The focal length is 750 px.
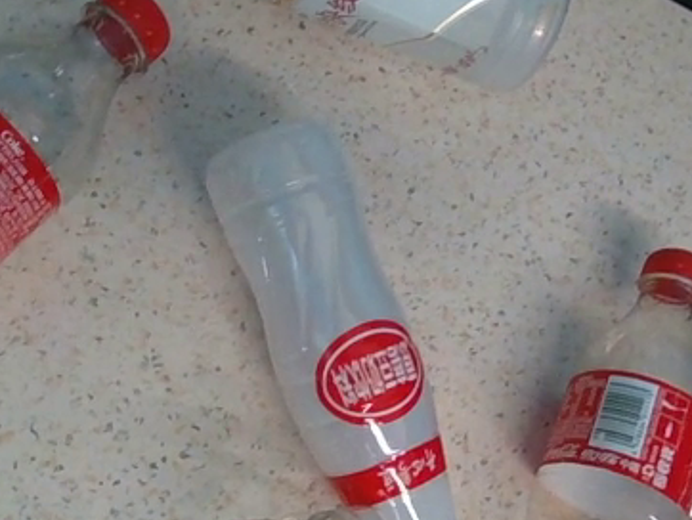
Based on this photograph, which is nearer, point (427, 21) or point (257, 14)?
point (427, 21)

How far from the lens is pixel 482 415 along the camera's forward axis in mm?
335

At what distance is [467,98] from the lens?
1.291 feet

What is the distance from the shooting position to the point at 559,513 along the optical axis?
11.49 inches

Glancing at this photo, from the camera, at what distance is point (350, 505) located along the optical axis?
27.0 cm

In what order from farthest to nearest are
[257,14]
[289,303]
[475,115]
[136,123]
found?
1. [475,115]
2. [257,14]
3. [136,123]
4. [289,303]

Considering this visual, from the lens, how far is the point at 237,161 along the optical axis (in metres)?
0.270

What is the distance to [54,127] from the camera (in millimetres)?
257

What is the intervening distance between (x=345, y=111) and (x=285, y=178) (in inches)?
4.07

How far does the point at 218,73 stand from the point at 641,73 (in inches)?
10.14

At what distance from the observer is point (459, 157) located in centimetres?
37.8

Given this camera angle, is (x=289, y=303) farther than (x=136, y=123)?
No

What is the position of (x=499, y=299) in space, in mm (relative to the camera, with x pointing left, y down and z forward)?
(-74, 19, 359)

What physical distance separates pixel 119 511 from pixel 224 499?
0.039 meters

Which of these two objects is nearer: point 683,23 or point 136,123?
point 136,123

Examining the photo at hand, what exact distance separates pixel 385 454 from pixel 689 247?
24.9 centimetres

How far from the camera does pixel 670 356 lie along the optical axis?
316 millimetres

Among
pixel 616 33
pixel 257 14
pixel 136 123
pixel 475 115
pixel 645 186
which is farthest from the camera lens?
pixel 616 33

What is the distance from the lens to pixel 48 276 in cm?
28.4

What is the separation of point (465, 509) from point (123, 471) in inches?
5.76

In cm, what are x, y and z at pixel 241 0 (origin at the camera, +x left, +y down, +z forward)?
(4.9, -12.2, 36.0)

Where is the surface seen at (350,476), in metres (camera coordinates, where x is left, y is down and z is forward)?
(-0.002, 0.079, 0.266)

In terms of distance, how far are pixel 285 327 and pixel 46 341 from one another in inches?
3.57
